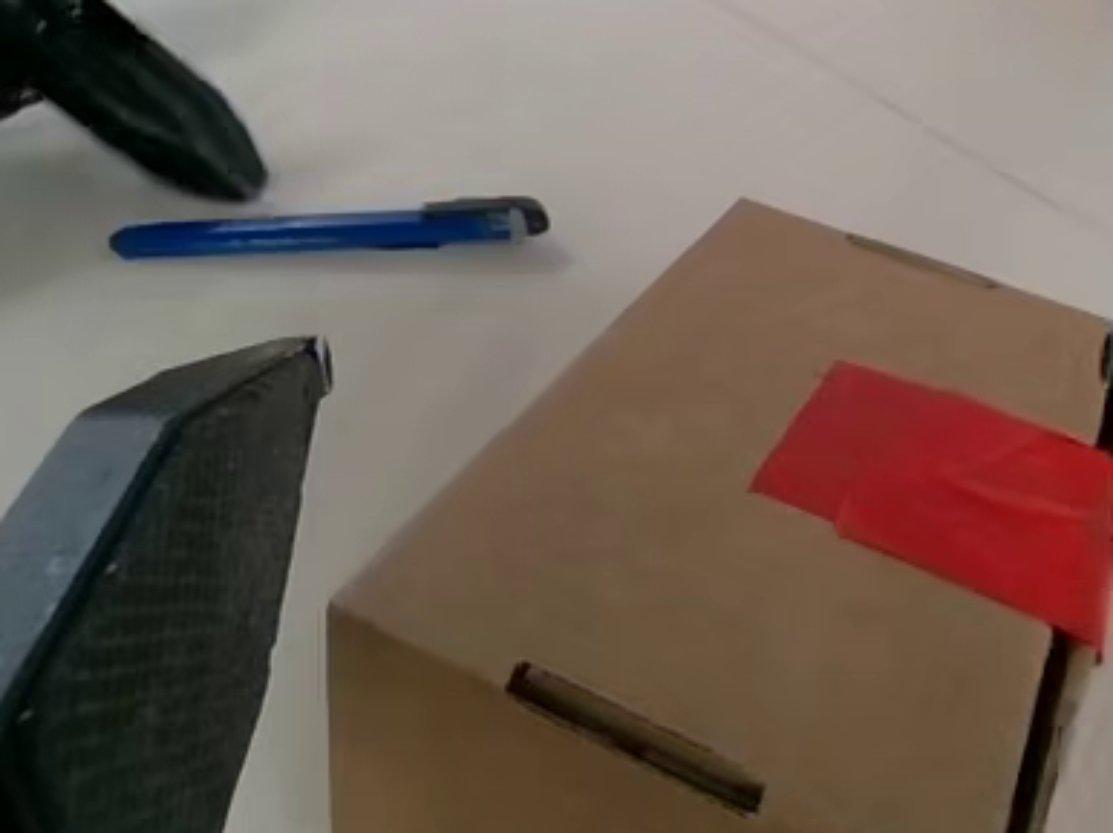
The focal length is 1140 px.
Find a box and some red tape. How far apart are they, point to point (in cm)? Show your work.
Box: pixel (679, 722), depth ≈ 14.6 cm
Red tape: pixel (929, 477), depth ≈ 20.2 cm
Offset across the image ≈ 5.1 cm
Depth offset = 20.2 − 14.6 = 5.6 cm
Total distance = √(offset across the image² + depth offset²) = √(5.1² + 5.6²) = 7.6 cm
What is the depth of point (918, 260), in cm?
27.9
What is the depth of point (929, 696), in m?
0.157
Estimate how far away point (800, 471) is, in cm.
20.1
